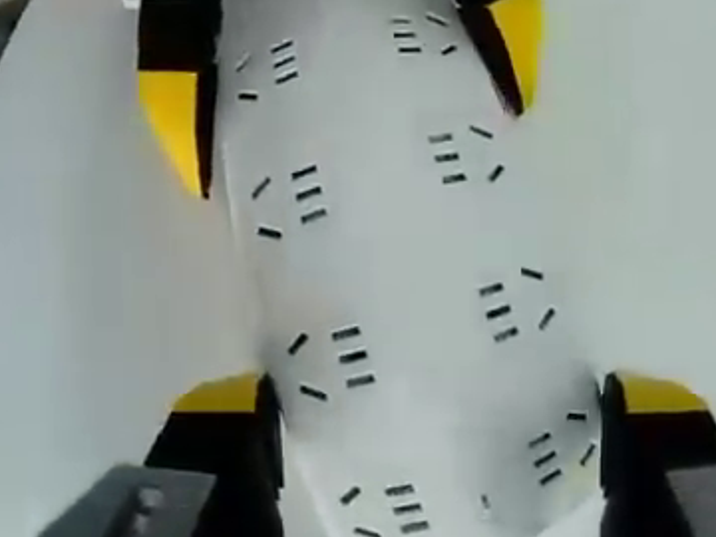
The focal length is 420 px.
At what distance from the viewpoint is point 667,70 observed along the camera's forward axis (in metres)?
0.14

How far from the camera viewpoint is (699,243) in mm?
133

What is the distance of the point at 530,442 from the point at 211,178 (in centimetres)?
13.5

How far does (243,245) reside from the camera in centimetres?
12.6

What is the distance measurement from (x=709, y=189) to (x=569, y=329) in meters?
0.11

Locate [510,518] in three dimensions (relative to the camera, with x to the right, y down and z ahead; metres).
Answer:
(0.039, 0.074, 0.100)

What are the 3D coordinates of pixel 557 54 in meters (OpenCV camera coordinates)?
(0.084, -0.091, 0.148)

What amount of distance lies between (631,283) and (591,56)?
10.2cm

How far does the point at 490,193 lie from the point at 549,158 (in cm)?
4.4

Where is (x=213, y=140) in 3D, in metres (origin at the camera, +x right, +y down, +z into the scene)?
(-0.053, -0.043, 0.139)

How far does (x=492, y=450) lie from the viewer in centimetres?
10.4

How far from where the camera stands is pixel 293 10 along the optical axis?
134mm

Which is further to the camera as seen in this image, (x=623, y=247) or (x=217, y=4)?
(x=623, y=247)

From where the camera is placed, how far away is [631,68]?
145 mm

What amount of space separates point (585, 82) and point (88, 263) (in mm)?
222

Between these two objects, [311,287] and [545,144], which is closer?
[311,287]

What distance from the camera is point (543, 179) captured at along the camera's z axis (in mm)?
141

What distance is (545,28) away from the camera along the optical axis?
0.492 ft

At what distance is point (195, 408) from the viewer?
3.71 inches

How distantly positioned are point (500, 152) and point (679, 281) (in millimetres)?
94
